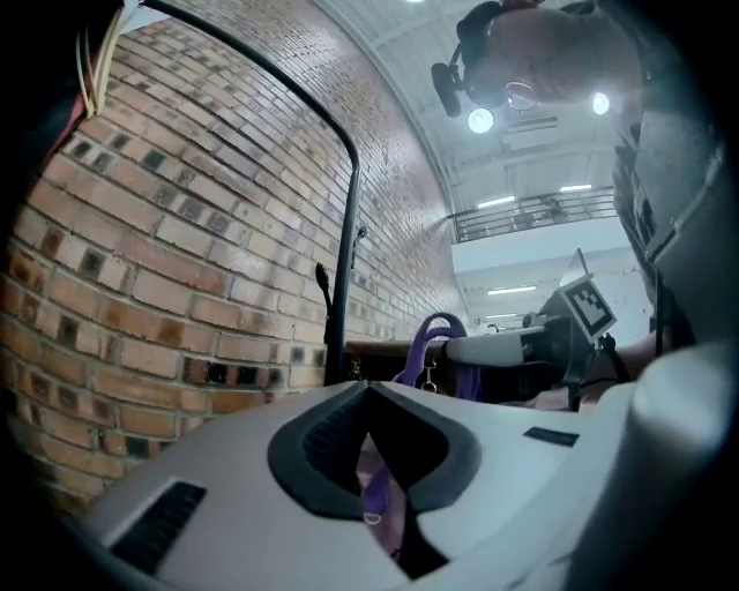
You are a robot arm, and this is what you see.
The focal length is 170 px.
Operator: what is distance between the surface at (333, 245) and the surface at (266, 297)
Measure in m. Digits only.
Robot: 0.30
Operator: How much extra depth does the surface at (424, 226) have over the surface at (266, 297)? Measure in m. Digits only.
Robot: 1.32
Operator: Can you tell how far the surface at (368, 387) is from the camera? Measure in m. Digits only.
Robot: 0.10
Operator: What's the depth of the surface at (506, 301) in this frame? Measure in m. Digits only.
Robot: 4.21
